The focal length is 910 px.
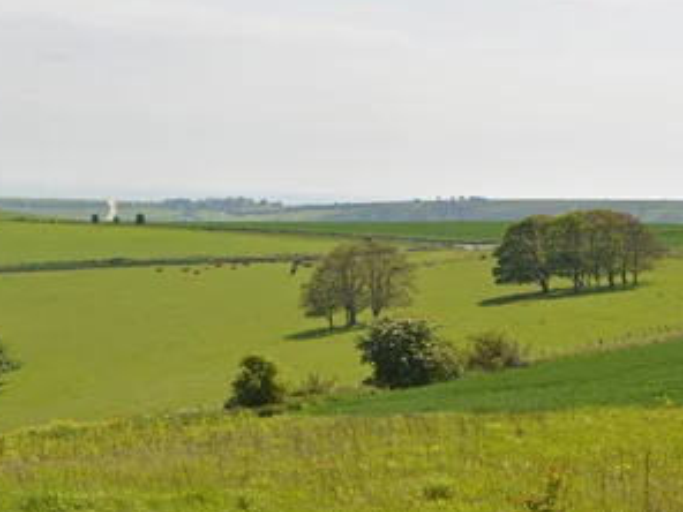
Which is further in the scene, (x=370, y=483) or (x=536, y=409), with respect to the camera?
(x=536, y=409)

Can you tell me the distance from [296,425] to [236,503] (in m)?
17.7

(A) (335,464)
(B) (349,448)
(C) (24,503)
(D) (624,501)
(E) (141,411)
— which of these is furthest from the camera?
(E) (141,411)

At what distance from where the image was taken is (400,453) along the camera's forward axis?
19677mm

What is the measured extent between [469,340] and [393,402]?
25.6 m

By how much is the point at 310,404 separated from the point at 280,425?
14.5m

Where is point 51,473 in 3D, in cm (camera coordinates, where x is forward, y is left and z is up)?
(1771, 555, -415)

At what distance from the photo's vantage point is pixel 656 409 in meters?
29.9

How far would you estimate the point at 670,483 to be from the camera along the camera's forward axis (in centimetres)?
1369

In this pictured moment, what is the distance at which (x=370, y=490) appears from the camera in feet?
46.0

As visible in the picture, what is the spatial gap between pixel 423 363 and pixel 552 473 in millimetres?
47191

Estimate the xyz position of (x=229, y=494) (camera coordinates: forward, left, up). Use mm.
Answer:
(13822, 1667, -3528)

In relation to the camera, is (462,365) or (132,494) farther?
(462,365)

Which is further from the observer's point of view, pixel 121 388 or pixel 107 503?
pixel 121 388

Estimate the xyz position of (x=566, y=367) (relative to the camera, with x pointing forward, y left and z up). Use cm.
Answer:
(5391, -1309, -645)

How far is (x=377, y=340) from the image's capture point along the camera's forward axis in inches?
2243

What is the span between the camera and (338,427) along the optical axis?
27450 mm

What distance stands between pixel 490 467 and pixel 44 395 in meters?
69.0

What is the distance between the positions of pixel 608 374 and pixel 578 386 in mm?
7089

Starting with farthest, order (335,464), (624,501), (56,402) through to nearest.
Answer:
(56,402) → (335,464) → (624,501)

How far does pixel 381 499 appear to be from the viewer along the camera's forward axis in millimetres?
13098

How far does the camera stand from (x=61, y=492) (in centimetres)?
1452

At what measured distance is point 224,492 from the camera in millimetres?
14082
